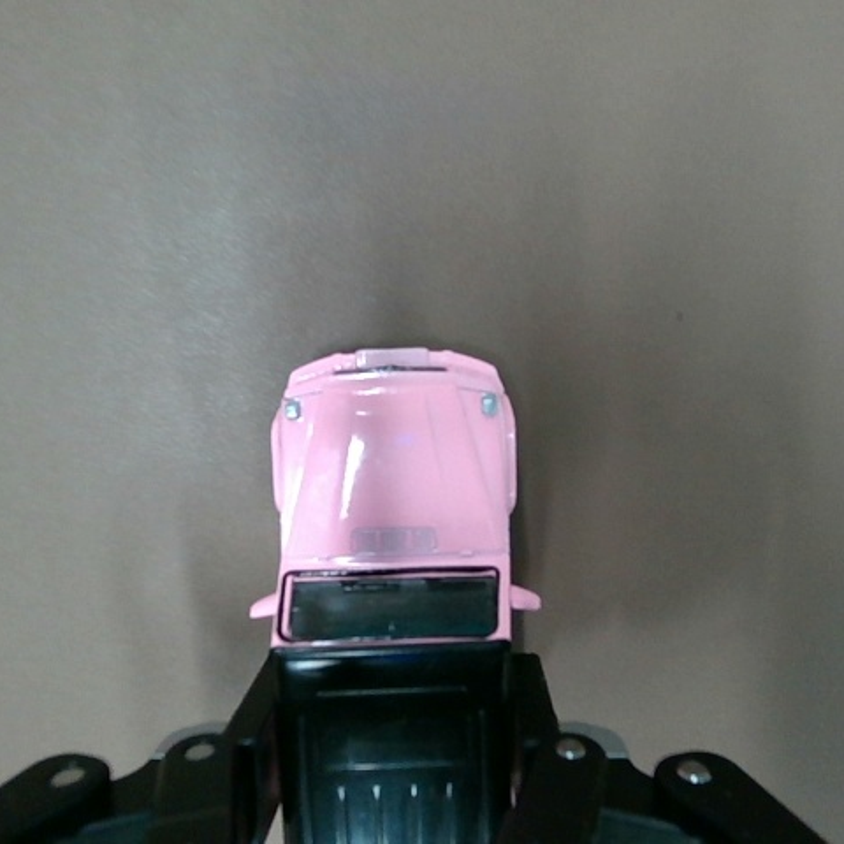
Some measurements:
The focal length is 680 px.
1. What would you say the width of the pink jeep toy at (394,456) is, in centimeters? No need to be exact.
The pink jeep toy at (394,456) is roughly 5 cm across.
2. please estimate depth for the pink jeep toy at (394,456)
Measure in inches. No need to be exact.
From where the picture was taken, the pink jeep toy at (394,456) is about 5 in away.
